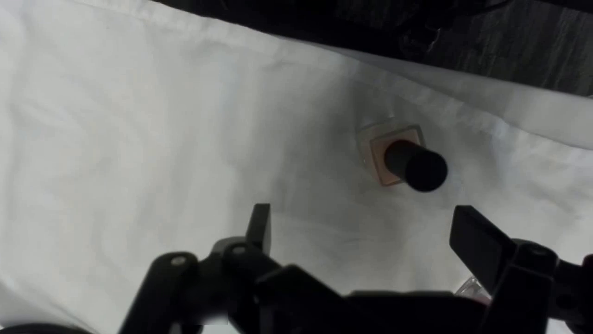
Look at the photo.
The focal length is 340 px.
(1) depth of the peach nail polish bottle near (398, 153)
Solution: 15.2 centimeters
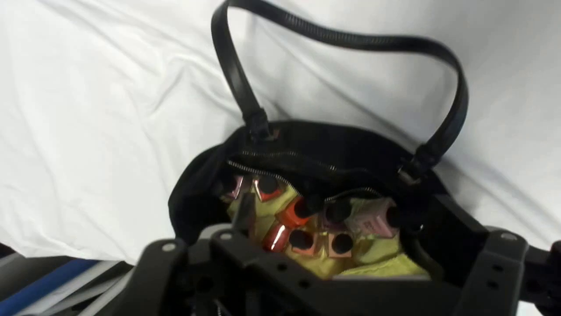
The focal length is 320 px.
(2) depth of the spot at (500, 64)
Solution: 28.2 centimeters
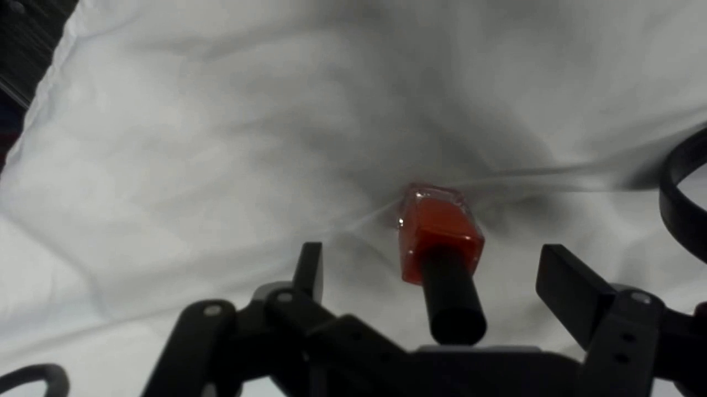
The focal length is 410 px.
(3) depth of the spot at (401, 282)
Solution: 20.9 centimeters
